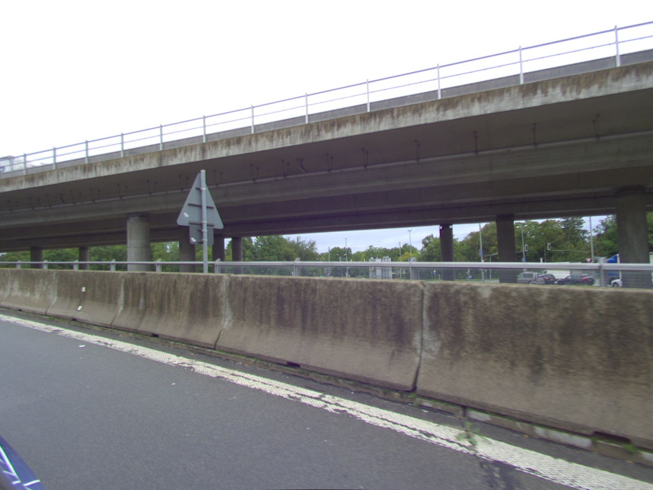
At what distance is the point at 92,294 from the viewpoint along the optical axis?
817cm

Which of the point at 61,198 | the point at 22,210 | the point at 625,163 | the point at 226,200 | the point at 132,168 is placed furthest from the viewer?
the point at 22,210

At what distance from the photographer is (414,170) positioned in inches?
638

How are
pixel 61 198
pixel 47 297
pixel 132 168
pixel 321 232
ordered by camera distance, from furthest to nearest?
1. pixel 321 232
2. pixel 61 198
3. pixel 132 168
4. pixel 47 297

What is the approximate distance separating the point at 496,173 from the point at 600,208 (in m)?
16.3

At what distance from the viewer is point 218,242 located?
128ft

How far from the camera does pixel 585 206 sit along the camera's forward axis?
88.5 feet

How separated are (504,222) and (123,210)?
25.0 metres

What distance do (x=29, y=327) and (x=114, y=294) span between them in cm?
267

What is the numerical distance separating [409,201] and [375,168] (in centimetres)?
889

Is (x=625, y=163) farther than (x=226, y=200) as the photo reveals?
No

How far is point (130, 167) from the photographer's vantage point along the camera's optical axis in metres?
17.5

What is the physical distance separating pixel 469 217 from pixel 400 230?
1026 centimetres

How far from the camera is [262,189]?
62.4 ft

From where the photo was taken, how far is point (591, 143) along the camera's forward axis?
12.6 meters

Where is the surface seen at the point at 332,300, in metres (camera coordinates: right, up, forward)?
(0.90, -7.29, 54.84)

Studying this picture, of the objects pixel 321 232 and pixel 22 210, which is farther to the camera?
pixel 321 232

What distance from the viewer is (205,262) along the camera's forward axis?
7724mm

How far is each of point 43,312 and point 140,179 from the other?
1078 cm

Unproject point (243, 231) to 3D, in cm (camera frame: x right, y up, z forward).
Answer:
(-763, 124, 3755)

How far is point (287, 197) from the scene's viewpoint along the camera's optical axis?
1867 centimetres

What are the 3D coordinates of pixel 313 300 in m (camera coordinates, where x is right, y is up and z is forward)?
(-1.76, -7.37, 55.46)
